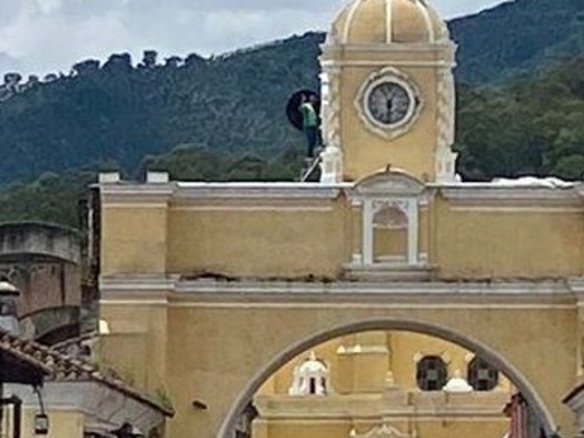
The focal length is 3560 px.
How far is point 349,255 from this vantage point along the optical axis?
78.7 metres

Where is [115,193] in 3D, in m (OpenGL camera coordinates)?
(-3.92, 0.57, -78.95)

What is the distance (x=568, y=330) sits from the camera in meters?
77.8

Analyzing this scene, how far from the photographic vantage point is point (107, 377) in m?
63.4

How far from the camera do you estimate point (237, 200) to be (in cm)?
7937

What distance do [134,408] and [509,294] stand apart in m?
12.4

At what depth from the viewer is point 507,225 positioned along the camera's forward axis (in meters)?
78.8

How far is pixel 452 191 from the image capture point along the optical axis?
79775mm

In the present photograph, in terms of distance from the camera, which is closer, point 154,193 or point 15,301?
point 15,301

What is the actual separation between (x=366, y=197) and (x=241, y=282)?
3383 millimetres

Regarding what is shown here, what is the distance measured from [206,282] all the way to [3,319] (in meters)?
22.7

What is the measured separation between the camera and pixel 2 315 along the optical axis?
187 ft

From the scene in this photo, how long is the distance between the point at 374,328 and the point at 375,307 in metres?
1.00

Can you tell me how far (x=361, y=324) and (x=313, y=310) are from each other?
3.63 ft

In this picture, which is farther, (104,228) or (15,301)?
(104,228)

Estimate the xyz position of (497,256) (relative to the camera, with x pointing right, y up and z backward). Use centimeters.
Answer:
(454, -83, -7878)

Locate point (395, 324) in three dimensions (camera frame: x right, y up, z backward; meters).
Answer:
(2.28, -2.33, -78.73)

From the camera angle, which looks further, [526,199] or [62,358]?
[526,199]

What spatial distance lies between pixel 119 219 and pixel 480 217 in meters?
8.03

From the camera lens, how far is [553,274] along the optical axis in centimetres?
7805

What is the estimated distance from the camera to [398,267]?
78.3 metres
